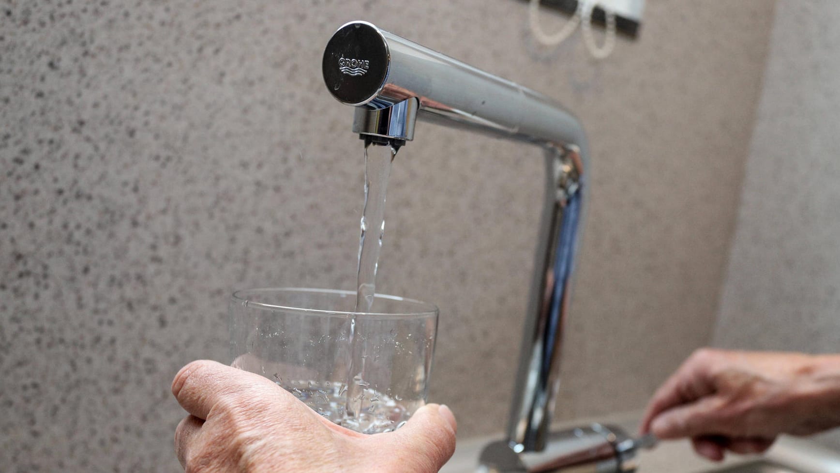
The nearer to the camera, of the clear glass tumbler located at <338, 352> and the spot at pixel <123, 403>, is the clear glass tumbler located at <338, 352>.
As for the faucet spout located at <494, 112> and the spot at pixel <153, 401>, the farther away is the spot at pixel <153, 401>.
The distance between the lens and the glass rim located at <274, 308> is 41.2 centimetres.
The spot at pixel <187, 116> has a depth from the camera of 56.2 centimetres.
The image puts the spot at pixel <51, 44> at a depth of 51.6 centimetres.
